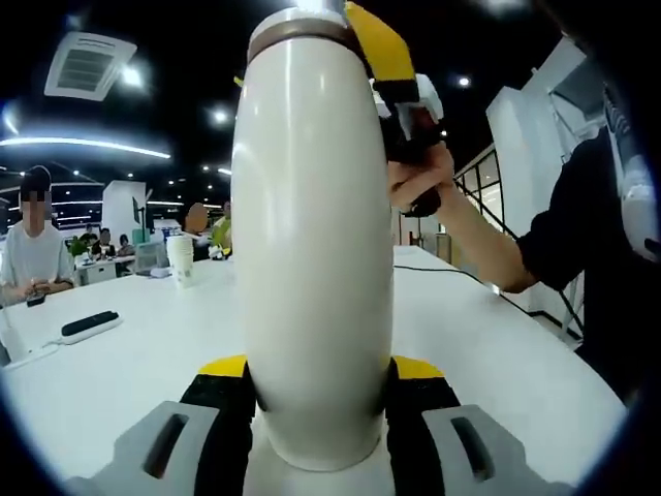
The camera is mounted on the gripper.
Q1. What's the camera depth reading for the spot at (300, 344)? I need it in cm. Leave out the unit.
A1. 6.9

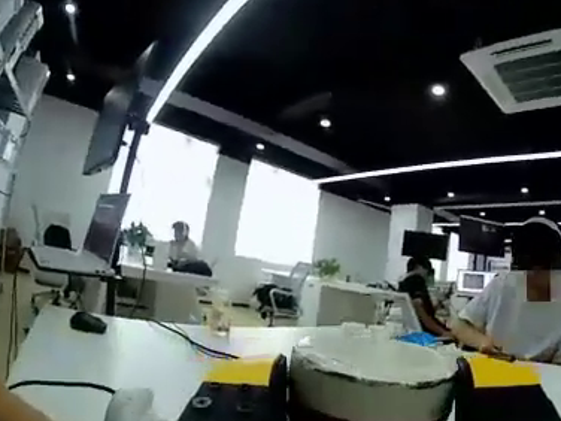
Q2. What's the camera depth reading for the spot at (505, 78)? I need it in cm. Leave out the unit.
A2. 183.9

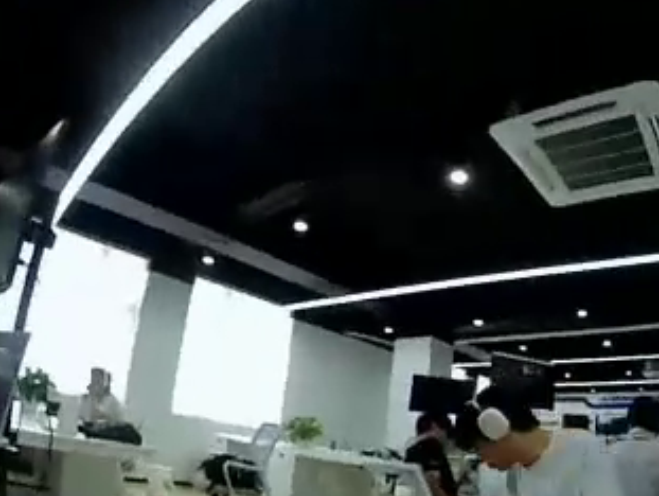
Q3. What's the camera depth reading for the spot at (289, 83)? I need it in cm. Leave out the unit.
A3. 265.7

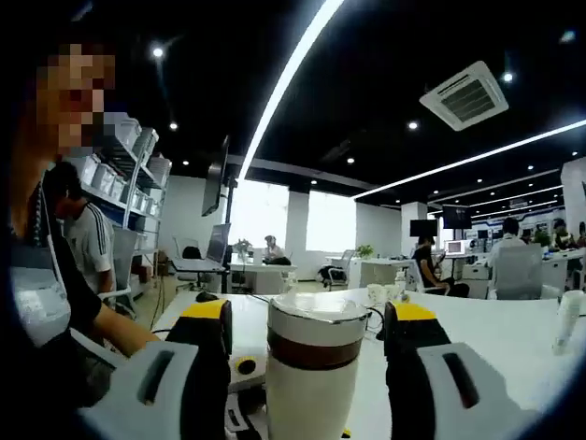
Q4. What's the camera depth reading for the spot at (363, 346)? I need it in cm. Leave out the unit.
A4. 41.2

